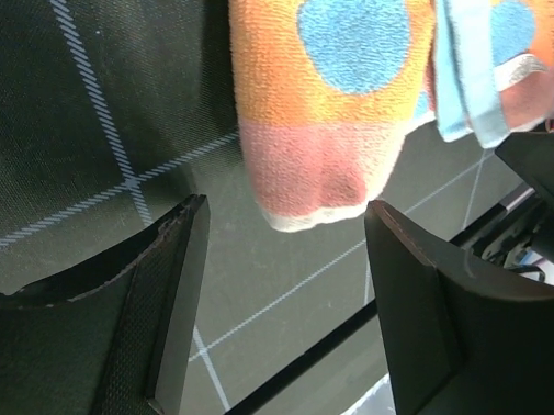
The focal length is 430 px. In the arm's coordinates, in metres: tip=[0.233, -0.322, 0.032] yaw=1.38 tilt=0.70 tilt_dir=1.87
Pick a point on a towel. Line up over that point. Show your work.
Towel: pixel (381, 2)
Spot straight below the gripper: (286, 208)
Gap right in the picture ≈ 0.036 m
Gap up in the picture ≈ 0.064 m
Picture right, in the arm's axes = (cos(yaw), sin(yaw)) = (cos(1.38), sin(1.38)) = (0.190, 0.982)
Picture up, in the arm's axes = (-sin(yaw), cos(yaw)) = (-0.982, 0.190)
Move = gap right × picture right + gap up × picture up = 0.036 × (0.190, 0.982) + 0.064 × (-0.982, 0.190) = (-0.056, 0.048) m
Goal = tip + move = (0.233, -0.322) + (-0.056, 0.048) = (0.177, -0.274) m
Distance to move = √((-0.056)² + 0.048²) = 0.074 m
Already lined up (within 0.02 m)? 0.074 ≥ 0.02, so no
